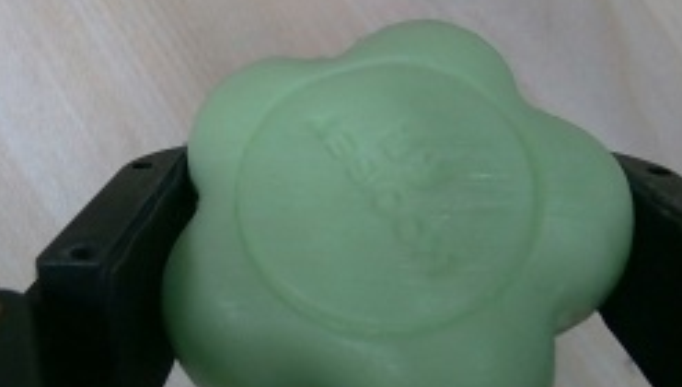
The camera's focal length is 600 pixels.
### From the camera, how far is the green flower-shaped soap at (396, 236)?
(1) 149 millimeters (2) 32 millimeters (3) 70 millimeters (4) 320 millimeters
(3) 70 millimeters

### I want to know how far point (200, 255) is from the camera.
(1) 109 millimeters (2) 50 millimeters (3) 74 millimeters (4) 162 millimeters
(3) 74 millimeters

### 48 millimeters: is point (459, 369) farther than that from the camera?
(1) Yes (2) No
(1) Yes

### Camera-to-point (501, 134) range?
(1) 150 millimeters (2) 73 millimeters (3) 36 millimeters
(2) 73 millimeters

### How far does point (470, 360) lie from the point of view of this shot?
(1) 66 millimeters (2) 43 millimeters (3) 28 millimeters (4) 18 millimeters
(1) 66 millimeters

